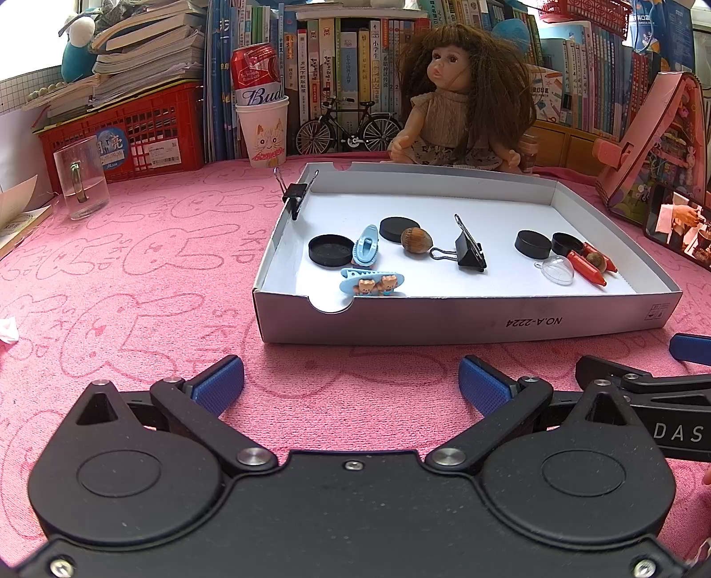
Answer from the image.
Question: What's the range from the camera to the surface at (x=104, y=329) (inches)? Leave out the unit.
Answer: 6.9

Question: What's the depth to the surface at (x=569, y=352) (inches)? Leave out the unit.
Answer: 6.6

Question: For the log: distance between the surface at (x=308, y=160) and the surface at (x=485, y=254) (inches)? Leave out the unit.
Answer: 12.7

Question: Estimate the true distance between the surface at (x=297, y=347) and the surface at (x=104, y=329). I need it in inches. Leave out the unit.
Answer: 5.4

Question: Is the surface at (x=297, y=347) less than 3 inches out from the lens?
Answer: no

Question: How far are the surface at (x=569, y=352) and the surface at (x=563, y=381) from each other (inches)? Leave out the unit.
Answer: 1.1

Question: Can you tell how far the surface at (x=563, y=381) is from the camera (inches)? Leave out the unit.
Answer: 5.9

Question: depth from camera for the surface at (x=529, y=55)
I need it in inches. Leave out the unit.
Answer: 17.0

